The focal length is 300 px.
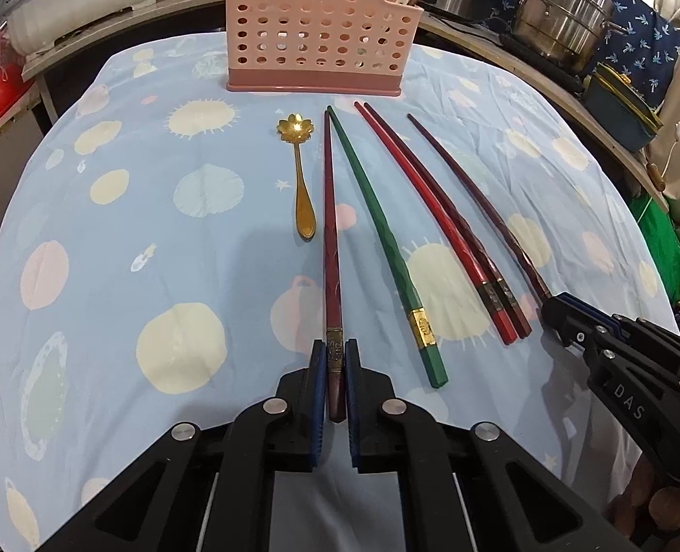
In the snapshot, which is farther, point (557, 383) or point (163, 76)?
point (163, 76)

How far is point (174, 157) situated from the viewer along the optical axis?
18.6 centimetres

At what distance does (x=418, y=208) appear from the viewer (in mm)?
193

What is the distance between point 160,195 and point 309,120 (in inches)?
4.95

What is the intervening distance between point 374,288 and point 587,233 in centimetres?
24.0

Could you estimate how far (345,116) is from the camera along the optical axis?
0.782 ft

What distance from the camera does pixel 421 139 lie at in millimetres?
238

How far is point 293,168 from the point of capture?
0.641 feet

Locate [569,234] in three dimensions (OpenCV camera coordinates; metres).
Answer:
(0.209, -0.037, 0.213)

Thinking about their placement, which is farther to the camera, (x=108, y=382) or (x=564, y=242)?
(x=564, y=242)

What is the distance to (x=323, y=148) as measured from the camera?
211 mm

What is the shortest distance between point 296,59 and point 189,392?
28.1 cm

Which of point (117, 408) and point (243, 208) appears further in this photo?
point (243, 208)

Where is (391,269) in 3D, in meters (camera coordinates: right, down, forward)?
(0.029, -0.003, 0.164)

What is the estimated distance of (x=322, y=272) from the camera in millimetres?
158

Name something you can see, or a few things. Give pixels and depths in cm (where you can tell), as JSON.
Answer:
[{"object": "pink perforated utensil basket", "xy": [320, 31], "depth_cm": 20.5}, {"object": "blue tablecloth", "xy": [139, 256], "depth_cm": 14.3}, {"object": "gold flower-bowl spoon", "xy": [300, 182], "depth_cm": 18.9}, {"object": "pale tub", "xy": [80, 2]}, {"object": "green chopstick", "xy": [383, 241], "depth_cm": 17.2}, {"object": "dark lidded container", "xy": [628, 104]}]

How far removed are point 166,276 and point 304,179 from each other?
4.18 inches

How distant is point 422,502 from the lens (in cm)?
4.2
